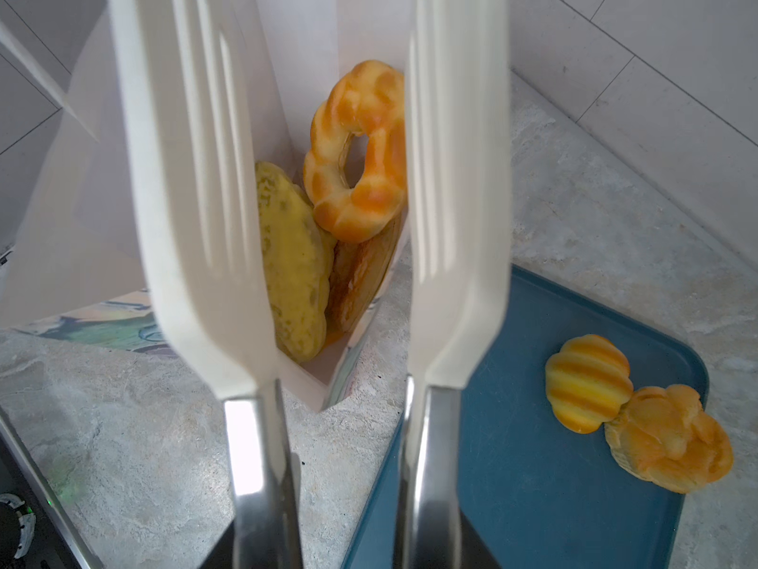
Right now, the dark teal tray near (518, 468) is 30.7 cm from the gripper tips.
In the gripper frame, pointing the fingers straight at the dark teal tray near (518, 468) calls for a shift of 18.1 cm to the right and 19.3 cm down.
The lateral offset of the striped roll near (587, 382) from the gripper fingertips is 23.1 cm to the right.
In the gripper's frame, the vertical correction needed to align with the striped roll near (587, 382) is 10.4 cm down.
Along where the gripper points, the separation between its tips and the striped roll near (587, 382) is 17.0 cm.
